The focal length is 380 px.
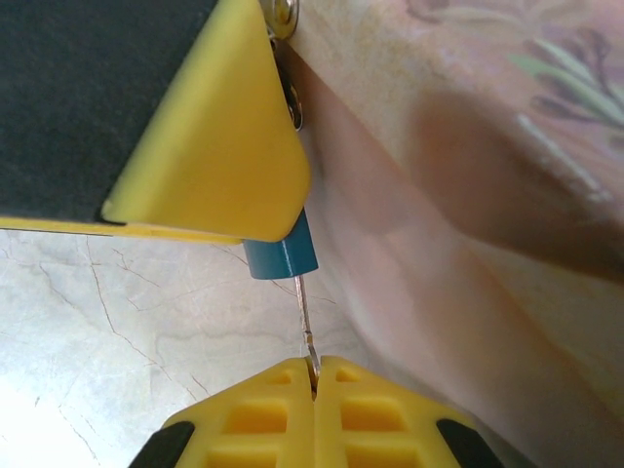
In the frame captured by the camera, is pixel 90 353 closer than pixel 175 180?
No

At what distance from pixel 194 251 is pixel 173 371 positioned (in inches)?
1.92

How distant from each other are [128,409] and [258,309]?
6.0 cm

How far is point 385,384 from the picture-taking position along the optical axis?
75mm

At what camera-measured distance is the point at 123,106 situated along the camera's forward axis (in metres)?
0.041

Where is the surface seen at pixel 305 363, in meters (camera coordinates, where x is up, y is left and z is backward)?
(-0.029, 0.000, -0.087)

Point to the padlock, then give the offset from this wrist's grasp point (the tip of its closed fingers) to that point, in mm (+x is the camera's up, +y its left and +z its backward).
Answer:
(281, 255), offset (31, 7, 17)

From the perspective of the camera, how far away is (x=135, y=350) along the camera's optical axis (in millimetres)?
148

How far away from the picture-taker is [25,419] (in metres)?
0.138

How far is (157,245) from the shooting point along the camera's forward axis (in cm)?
16.3

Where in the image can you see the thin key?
(305, 312)

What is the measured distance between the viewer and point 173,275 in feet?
0.520

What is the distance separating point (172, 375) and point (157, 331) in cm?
1.8

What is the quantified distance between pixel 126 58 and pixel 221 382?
129mm

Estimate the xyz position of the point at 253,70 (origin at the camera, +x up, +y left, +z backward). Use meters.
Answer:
(0.022, 0.007, -0.052)

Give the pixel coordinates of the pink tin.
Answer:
[468,195]

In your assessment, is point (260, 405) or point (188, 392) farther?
point (188, 392)

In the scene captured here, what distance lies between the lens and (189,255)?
0.530 feet

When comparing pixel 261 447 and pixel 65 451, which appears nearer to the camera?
pixel 261 447

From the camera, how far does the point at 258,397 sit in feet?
0.236
